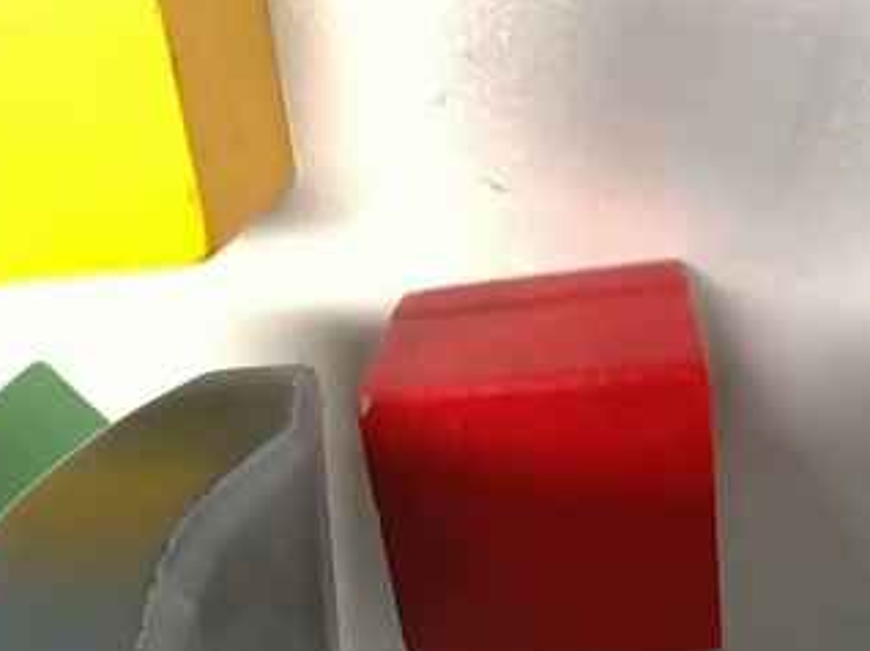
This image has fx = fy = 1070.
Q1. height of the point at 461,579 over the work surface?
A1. Its height is 4 centimetres.

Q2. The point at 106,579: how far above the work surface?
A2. It's 9 centimetres up.

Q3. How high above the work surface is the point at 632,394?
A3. Its height is 4 centimetres.

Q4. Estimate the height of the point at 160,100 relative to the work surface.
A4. Its height is 4 centimetres.

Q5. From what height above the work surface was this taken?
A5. It's 15 centimetres up.

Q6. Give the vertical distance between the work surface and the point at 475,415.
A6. It's 4 centimetres up.

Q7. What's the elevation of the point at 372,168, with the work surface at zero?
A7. It's 0 centimetres up.

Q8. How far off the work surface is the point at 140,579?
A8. It's 9 centimetres up.

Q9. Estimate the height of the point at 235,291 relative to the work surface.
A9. Its height is 0 centimetres.

